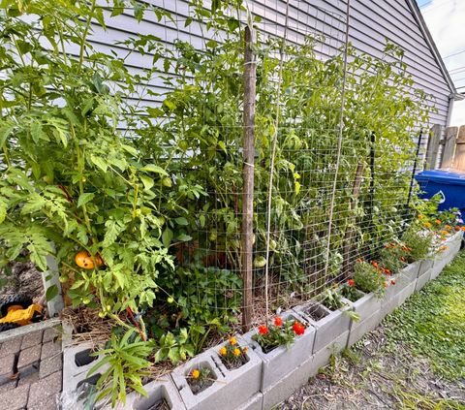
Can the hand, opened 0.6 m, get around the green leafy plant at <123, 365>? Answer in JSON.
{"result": true}
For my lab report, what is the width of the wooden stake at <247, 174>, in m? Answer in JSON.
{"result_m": 0.04}
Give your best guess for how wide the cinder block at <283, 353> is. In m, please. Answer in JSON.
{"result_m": 0.37}
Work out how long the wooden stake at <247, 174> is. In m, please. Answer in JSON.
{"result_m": 1.40}
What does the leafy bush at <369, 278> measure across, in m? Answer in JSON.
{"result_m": 0.25}
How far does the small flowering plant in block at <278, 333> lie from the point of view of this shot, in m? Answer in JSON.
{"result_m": 1.36}
